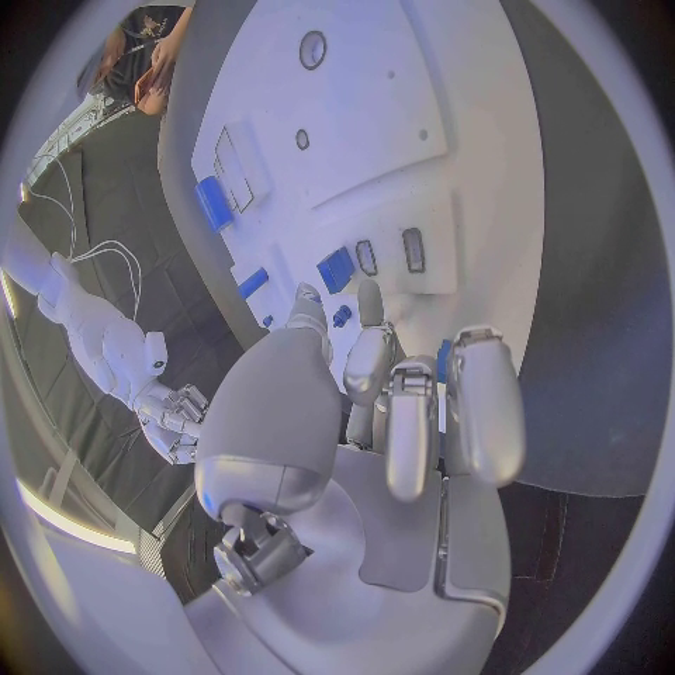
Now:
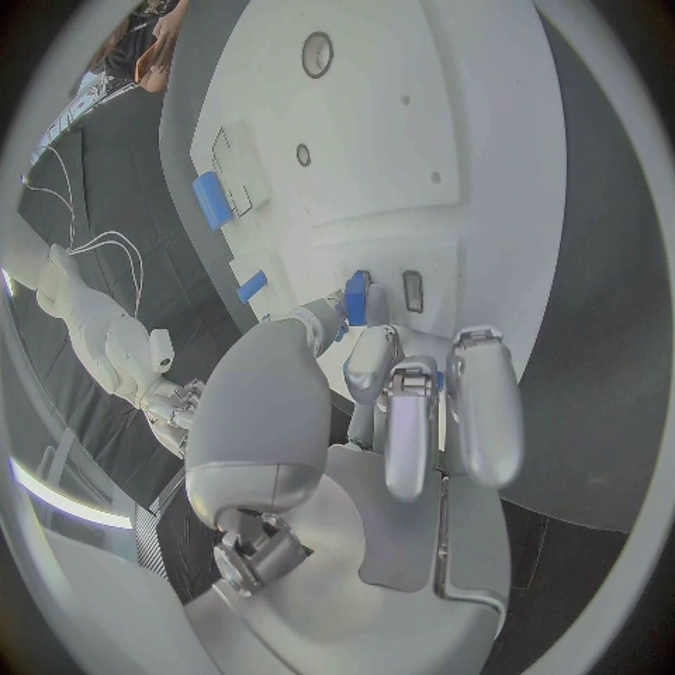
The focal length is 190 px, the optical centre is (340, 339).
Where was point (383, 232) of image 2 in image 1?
[380, 199]
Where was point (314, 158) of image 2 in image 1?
[312, 140]
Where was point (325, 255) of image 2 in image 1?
[325, 235]
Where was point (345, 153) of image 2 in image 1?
[340, 130]
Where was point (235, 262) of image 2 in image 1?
[236, 267]
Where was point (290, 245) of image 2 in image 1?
[290, 234]
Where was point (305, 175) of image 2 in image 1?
[304, 158]
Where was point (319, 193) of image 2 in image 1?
[318, 172]
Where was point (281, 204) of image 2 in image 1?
[282, 194]
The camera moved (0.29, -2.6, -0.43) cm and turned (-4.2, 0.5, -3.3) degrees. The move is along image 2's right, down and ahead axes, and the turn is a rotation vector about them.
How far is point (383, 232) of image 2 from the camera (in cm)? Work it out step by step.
In image 1: (380, 199)
Lens distortion: too large to triangulate
Depth by eye ~ 10.7 cm
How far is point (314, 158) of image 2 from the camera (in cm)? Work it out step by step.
In image 1: (312, 140)
Lens distortion: too large to triangulate
Depth by eye ~ 9.8 cm
